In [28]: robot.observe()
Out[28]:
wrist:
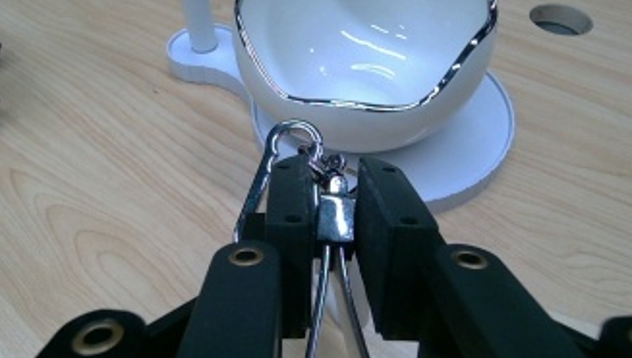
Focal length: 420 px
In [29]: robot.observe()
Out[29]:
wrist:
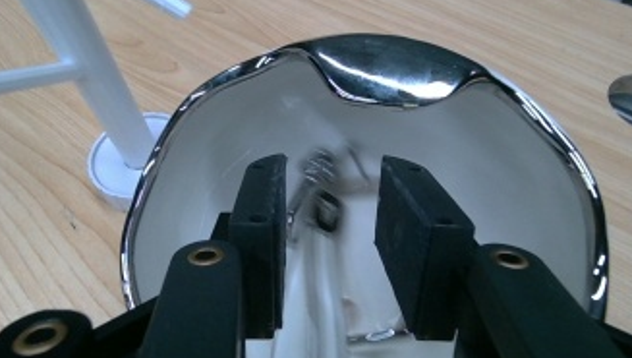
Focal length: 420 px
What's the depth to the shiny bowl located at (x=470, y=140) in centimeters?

approx. 13.7 cm

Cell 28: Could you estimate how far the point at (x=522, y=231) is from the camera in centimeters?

approx. 23.3 cm

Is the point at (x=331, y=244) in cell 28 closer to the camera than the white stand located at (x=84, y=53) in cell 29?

yes

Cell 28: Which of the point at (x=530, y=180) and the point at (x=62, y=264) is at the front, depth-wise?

the point at (x=62, y=264)

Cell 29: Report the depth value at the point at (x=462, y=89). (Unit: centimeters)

approx. 11.2 cm

